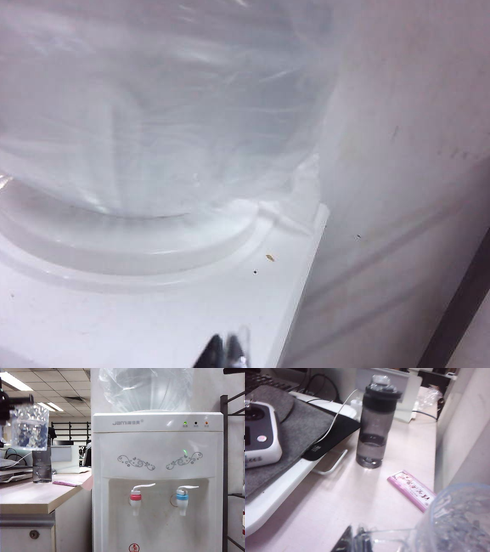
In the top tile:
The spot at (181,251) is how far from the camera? About 24.2 centimetres.
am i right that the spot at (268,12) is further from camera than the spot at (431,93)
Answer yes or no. no
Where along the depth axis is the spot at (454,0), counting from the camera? Roughly 32.0 centimetres.
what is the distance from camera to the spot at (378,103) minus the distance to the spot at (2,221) 12.4 centimetres.
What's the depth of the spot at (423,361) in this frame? Somewhere near 42.3 centimetres.
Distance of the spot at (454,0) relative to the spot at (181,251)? It's about 30.1 centimetres.
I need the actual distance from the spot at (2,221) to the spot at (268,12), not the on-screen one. approx 20.3 centimetres
